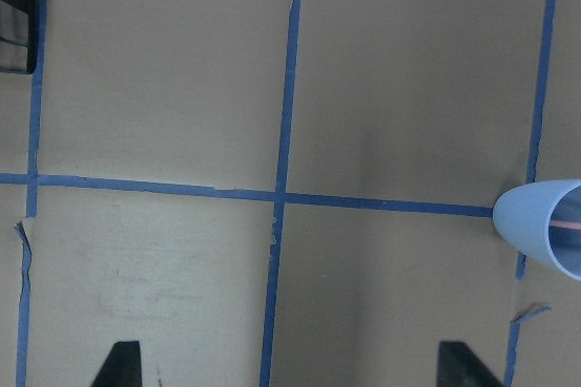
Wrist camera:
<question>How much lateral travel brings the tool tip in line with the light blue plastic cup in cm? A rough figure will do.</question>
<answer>22 cm right</answer>
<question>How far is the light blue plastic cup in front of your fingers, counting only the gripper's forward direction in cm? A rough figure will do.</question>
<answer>25 cm</answer>
